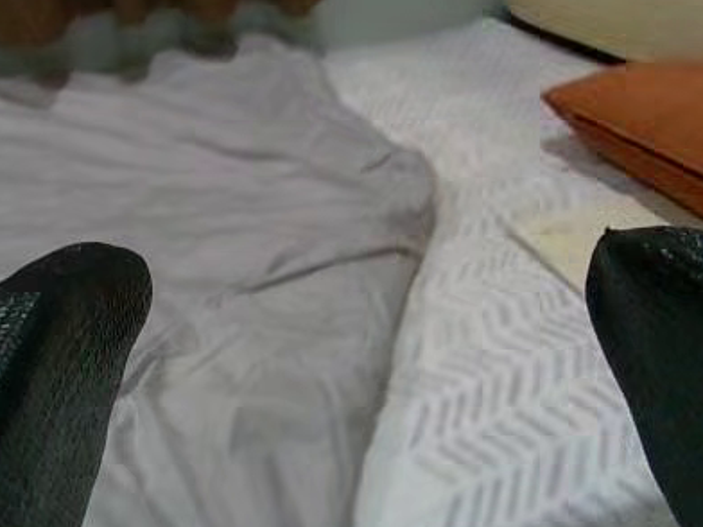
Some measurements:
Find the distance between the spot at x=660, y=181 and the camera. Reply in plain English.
73.5 cm or so.
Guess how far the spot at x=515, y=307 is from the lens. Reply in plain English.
Looks like 63.2 cm.
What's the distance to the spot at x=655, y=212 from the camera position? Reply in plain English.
Estimated at 74.8 cm.
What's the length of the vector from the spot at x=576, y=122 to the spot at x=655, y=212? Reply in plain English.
They're about 13.3 cm apart.
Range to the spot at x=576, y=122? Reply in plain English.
Roughly 80.3 cm.
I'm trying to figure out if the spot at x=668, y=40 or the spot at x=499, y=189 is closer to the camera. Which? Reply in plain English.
The spot at x=499, y=189 is closest.
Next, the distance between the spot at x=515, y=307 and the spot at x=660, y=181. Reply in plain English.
Roughly 23.3 cm.
